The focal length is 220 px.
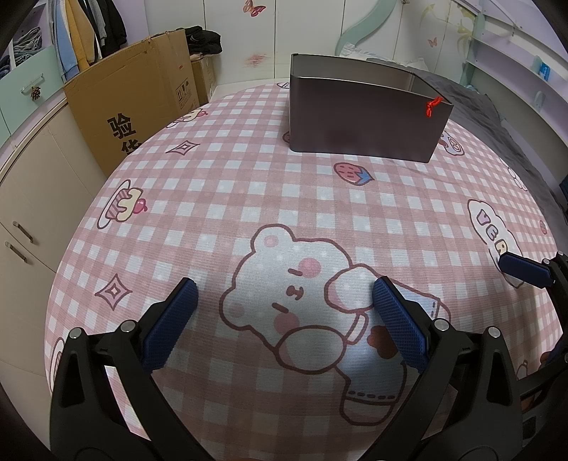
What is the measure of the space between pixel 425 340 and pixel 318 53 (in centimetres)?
143.9

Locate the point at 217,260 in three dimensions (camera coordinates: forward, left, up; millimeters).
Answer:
(121, 39, -24)

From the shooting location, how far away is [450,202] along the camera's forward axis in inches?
5.82

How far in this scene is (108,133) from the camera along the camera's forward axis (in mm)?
571

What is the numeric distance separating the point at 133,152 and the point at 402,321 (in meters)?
0.270

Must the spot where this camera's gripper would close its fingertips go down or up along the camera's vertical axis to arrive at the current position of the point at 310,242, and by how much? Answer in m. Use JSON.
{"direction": "up", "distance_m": 0.020}

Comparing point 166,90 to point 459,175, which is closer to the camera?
point 459,175

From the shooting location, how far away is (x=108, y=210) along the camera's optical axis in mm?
141

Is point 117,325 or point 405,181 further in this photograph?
point 405,181

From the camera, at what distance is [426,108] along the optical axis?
12.0cm

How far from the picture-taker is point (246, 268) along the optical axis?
4.64 inches

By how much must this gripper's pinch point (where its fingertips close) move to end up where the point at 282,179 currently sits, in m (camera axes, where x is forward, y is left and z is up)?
(0.028, 0.002, 0.063)

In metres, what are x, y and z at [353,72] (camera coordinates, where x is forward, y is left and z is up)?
(0.192, -0.074, 0.159)

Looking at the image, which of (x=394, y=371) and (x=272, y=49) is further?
(x=272, y=49)

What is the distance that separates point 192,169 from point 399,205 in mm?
164

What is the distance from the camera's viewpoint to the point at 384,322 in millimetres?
90

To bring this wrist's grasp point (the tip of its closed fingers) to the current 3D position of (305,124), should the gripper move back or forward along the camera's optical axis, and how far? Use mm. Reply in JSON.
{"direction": "forward", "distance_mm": 29}

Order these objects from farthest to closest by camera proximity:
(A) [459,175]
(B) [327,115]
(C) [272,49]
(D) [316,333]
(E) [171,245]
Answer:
(C) [272,49]
(A) [459,175]
(B) [327,115]
(E) [171,245]
(D) [316,333]

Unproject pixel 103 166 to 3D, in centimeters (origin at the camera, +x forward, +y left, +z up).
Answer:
(67.9, 78.1, 22.2)

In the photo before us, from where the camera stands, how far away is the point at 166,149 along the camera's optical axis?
186 millimetres

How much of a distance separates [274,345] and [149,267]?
3.46 inches

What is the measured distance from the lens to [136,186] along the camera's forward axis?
157mm

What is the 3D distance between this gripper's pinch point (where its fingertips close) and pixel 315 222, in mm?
38

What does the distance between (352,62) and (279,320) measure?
243 millimetres

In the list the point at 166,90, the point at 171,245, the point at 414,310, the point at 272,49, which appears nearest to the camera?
the point at 414,310

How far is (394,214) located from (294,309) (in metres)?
0.094

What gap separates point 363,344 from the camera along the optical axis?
3.61 inches
